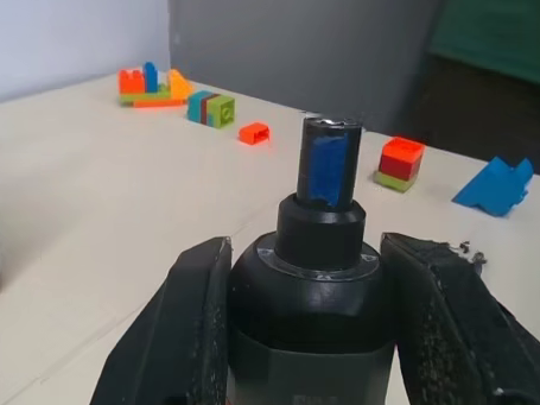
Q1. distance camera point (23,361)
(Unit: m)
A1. 0.245 m.

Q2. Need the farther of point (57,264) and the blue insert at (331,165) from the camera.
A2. Point (57,264).

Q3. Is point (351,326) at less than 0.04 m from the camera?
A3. No.

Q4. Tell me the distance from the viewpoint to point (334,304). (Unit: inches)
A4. 3.1 in.

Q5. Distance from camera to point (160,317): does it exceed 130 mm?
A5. No.

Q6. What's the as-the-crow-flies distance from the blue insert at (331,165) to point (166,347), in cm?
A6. 3.8 cm.

